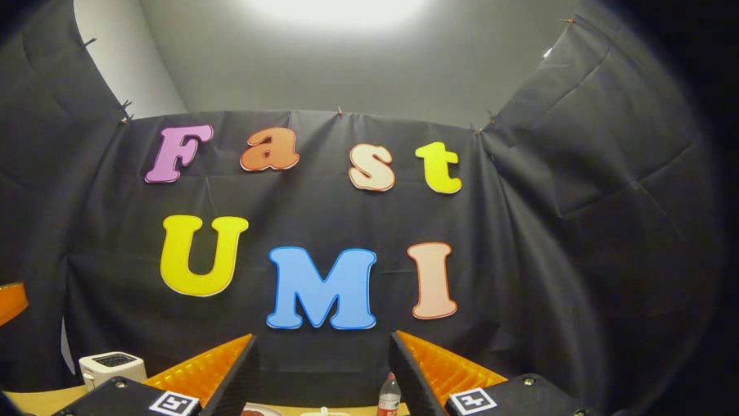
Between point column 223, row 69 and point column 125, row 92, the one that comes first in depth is point column 125, row 92.
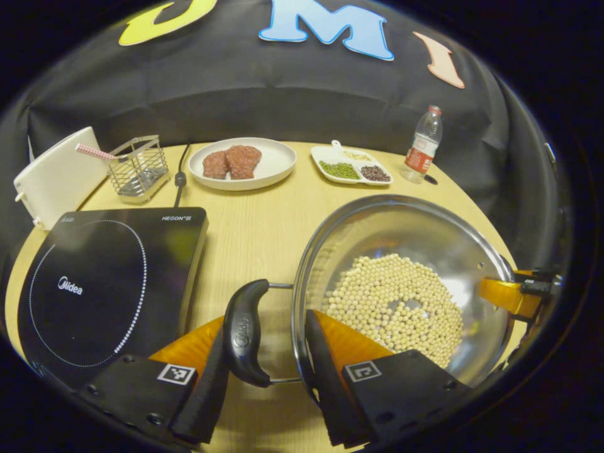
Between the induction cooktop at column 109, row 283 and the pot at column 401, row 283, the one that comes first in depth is the induction cooktop.
